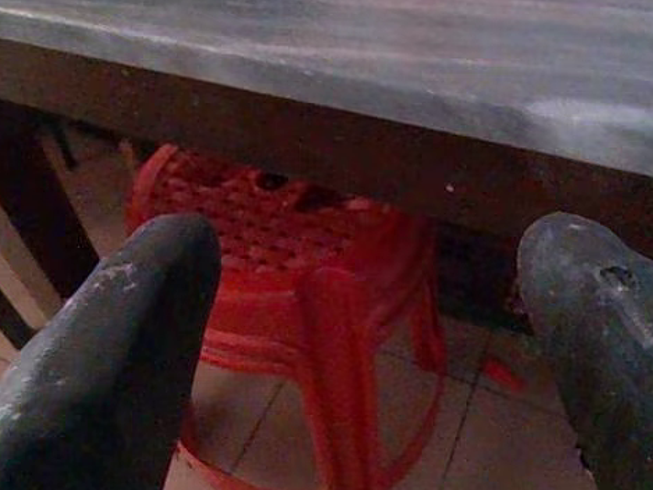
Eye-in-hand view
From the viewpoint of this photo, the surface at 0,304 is eighty-seven centimetres away.
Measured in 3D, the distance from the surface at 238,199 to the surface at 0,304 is fifty-four centimetres.
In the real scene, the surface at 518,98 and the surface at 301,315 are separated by thirty-three centimetres, point to point.
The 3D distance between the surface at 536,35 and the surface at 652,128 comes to seven centimetres.
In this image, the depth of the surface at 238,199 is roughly fifty-four centimetres.
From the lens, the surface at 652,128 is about seventeen centimetres away.
